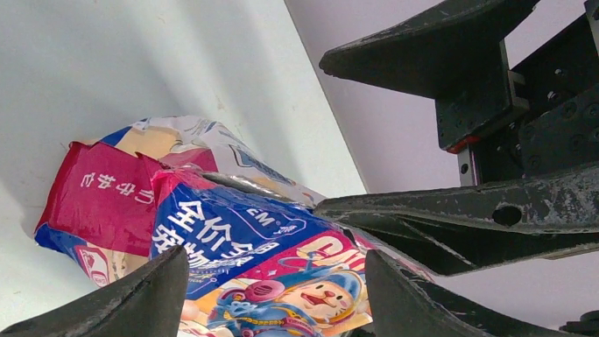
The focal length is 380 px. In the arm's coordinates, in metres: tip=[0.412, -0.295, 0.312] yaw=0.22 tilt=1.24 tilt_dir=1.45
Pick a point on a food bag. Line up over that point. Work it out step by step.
Food bag: at (276, 297)
Where the gripper would land: (57, 279)
Offset right in the picture ~ 0.126 m
Offset up in the picture ~ -0.017 m
Picture right, in the arm's axes = (cos(yaw), sin(yaw)) = (cos(0.22), sin(0.22)) = (0.976, 0.218)
Picture up, in the arm's axes = (-sin(yaw), cos(yaw)) = (-0.218, 0.976)
Move = offset right * picture right + offset up * picture up = 0.126 * (0.976, 0.218) + (-0.017) * (-0.218, 0.976) = (0.127, 0.011) m
New position = tip + move = (0.412, -0.295) + (0.127, 0.011) = (0.539, -0.284) m
Distance to move = sqrt(0.127**2 + 0.011**2) = 0.127 m
Lined up before the move (within 0.02 m)? 0.127 >= 0.02, so no
